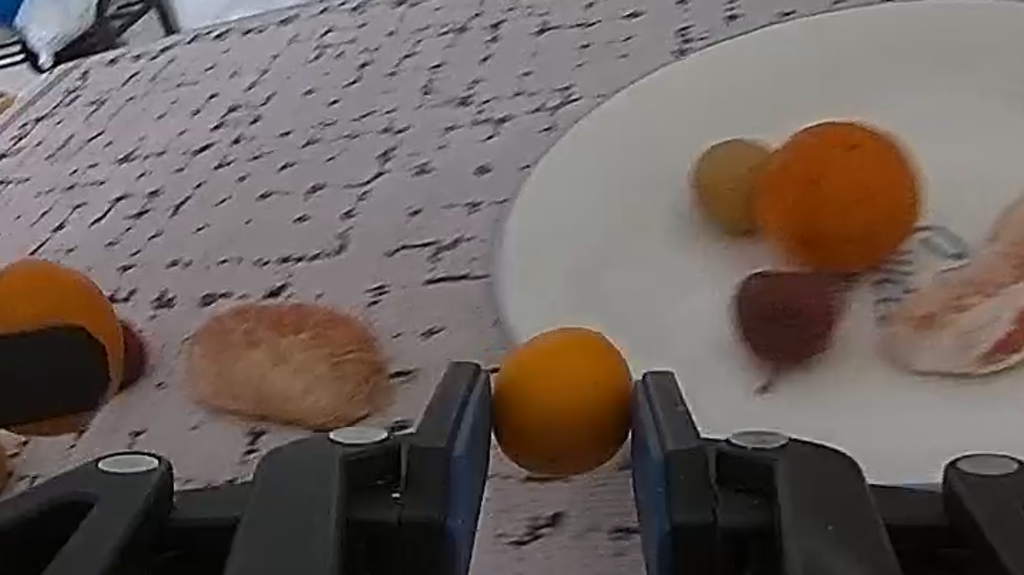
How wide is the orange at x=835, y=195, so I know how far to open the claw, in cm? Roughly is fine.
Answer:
4 centimetres
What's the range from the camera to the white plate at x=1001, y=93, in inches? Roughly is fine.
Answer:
12 inches
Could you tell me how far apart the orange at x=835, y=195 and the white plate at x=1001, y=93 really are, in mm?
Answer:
85 millimetres
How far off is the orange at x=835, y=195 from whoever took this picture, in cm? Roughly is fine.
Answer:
26 centimetres
